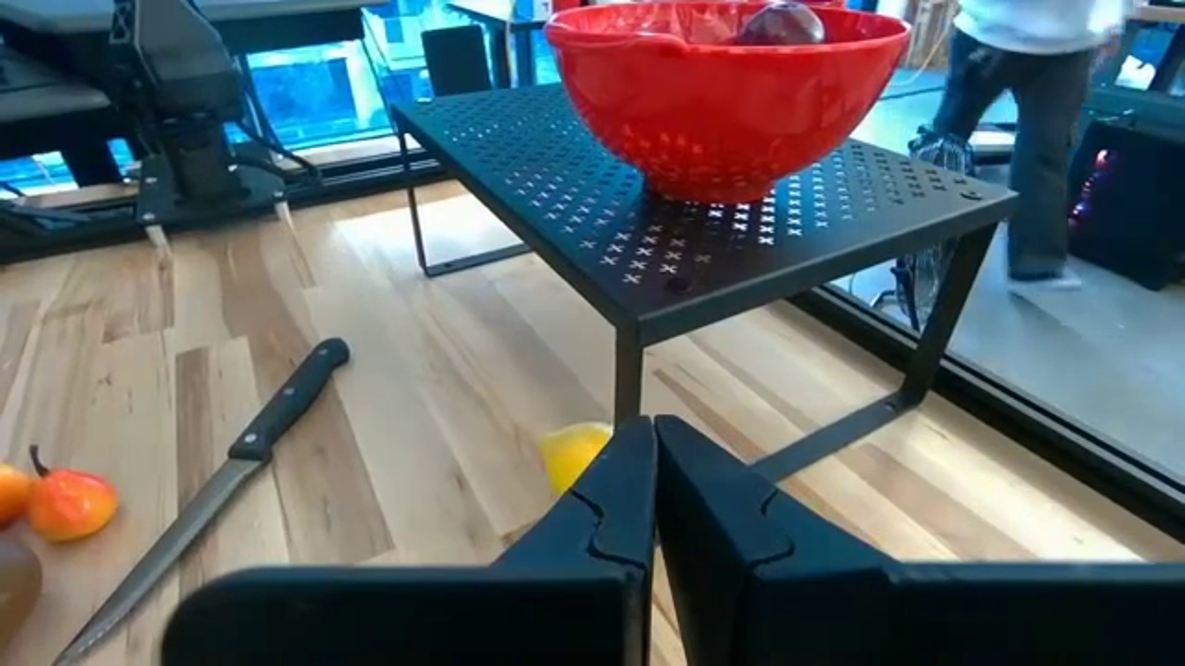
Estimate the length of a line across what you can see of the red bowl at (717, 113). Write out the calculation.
Actual span ≈ 11.6 cm
Edges: (573, 102), (874, 102)
Span in the image = 874 - 573 = 301 px
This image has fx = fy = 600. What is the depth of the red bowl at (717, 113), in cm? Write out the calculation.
Depth = focal length · actual span / span in the image = 600 · 11.6 / 301 = 23.1 cm
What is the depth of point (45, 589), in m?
0.262
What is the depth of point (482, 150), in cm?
33.3
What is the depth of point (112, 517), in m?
0.294
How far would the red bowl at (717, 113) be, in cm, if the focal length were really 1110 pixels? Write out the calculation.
Depth = focal length · actual span / span in the image = 1110 · 11.6 / 301 = 42.8 cm
